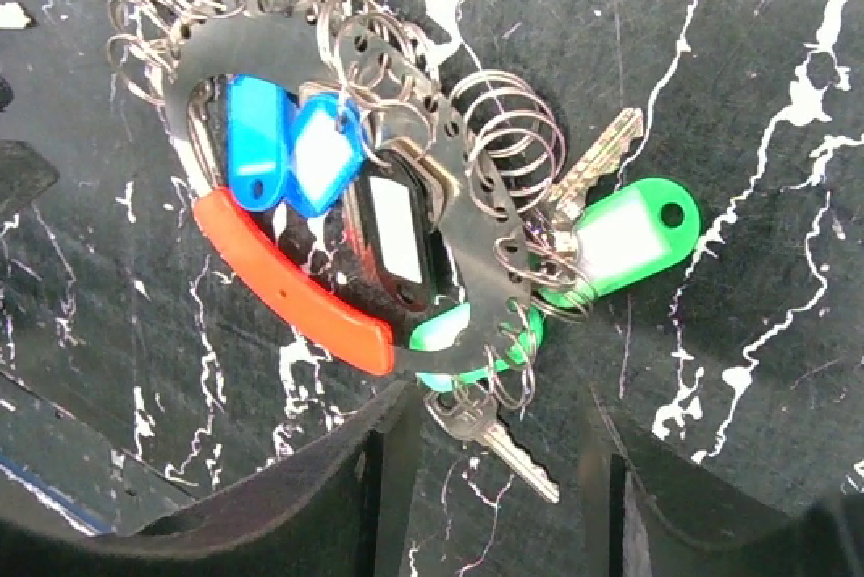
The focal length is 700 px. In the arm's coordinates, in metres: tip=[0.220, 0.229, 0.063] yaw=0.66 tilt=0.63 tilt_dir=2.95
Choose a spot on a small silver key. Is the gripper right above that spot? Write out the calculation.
Small silver key: at (504, 445)
Going straight down, the gripper lands at: (577, 312)
Gap right in the image ≈ -0.024 m
Gap up in the image ≈ -0.050 m
Image right, in the arm's axes = (cos(yaw), sin(yaw)) = (cos(0.66), sin(0.66)) = (0.790, 0.613)
Image up, in the arm's axes = (-sin(yaw), cos(yaw)) = (-0.613, 0.790)
Move = gap right × image right + gap up × image up = -0.024 × (0.790, 0.613) + (-0.050) × (-0.613, 0.790) = (0.012, -0.054) m
New position = tip + move = (0.220, 0.229) + (0.012, -0.054) = (0.232, 0.175) m
Distance to move = √(0.012² + (-0.054)²) = 0.055 m
Lined up (within 0.02 m)? 0.055 ≥ 0.02, so no
